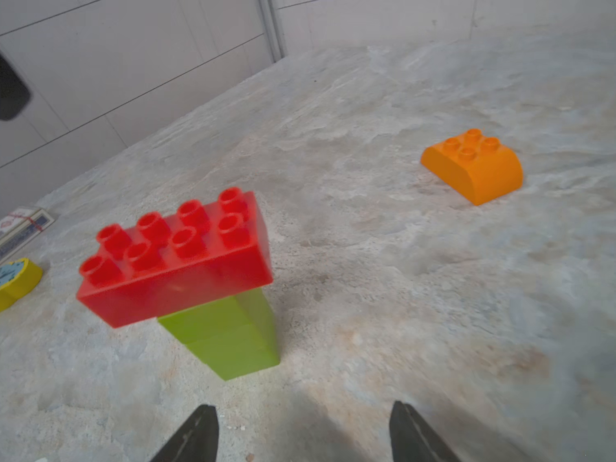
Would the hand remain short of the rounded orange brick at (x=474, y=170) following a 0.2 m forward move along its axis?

no

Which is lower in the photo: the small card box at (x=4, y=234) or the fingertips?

the fingertips

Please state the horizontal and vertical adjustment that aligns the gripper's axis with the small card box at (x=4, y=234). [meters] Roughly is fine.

left 0.35 m, then down 0.03 m

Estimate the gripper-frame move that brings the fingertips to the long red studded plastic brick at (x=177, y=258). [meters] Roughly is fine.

left 0.04 m, then up 0.05 m, then forward 0.02 m

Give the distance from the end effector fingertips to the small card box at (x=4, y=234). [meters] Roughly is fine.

~0.43 m

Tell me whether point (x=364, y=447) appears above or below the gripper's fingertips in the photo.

below

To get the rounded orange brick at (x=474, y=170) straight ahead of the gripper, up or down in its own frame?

up

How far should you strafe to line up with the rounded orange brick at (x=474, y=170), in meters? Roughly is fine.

right 0.11 m

